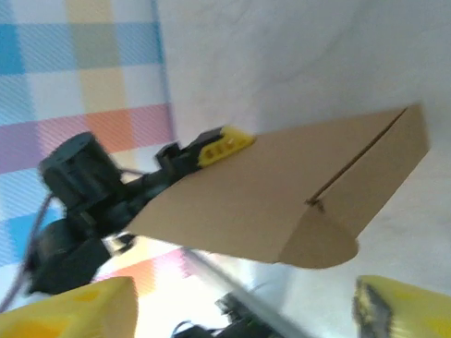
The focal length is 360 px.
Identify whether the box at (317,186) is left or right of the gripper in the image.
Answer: right
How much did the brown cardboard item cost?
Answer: Can't tell from the photo.
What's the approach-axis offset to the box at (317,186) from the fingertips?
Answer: about 12.2 cm
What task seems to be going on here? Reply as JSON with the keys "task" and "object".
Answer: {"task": "a robot arm seems to be handling or folding a piece of cardboard", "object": "brown cardboard"}
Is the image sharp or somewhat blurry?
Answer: It is somewhat blurry, with soft edges and little fine detail.
